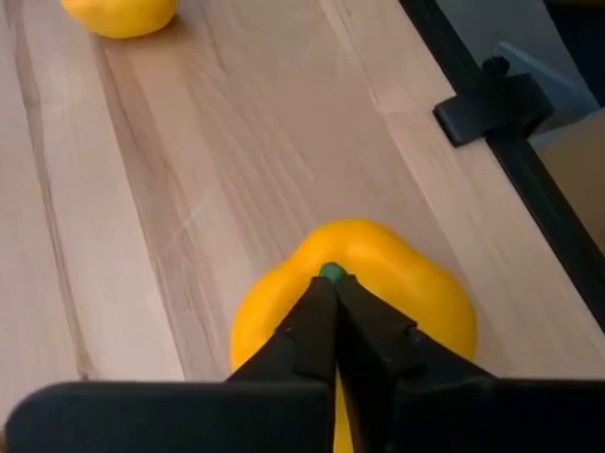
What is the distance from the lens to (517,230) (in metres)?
0.20

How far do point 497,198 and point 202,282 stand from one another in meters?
0.16

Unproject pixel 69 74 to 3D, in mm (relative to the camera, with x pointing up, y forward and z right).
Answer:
(93, 244, -142)

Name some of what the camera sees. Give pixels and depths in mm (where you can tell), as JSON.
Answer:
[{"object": "yellow pepper", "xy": [391, 292]}, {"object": "black rail", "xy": [541, 215], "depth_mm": 206}]

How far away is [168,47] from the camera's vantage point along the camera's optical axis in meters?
0.25

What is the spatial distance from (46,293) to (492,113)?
0.827 ft

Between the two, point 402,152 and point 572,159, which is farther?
point 572,159

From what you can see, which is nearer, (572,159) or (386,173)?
(386,173)

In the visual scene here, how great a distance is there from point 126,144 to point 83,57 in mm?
71

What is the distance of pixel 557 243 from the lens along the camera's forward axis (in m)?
0.20

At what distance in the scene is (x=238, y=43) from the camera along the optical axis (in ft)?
0.81

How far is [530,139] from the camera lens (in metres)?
0.23

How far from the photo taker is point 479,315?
19.3 centimetres

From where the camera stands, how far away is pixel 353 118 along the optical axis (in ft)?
0.75

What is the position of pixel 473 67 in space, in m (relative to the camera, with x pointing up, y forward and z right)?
(0.092, 0.237, 0.098)

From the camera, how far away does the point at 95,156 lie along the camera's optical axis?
0.742 ft

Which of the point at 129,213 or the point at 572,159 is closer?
the point at 129,213

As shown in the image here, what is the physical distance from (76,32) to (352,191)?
20.4 cm
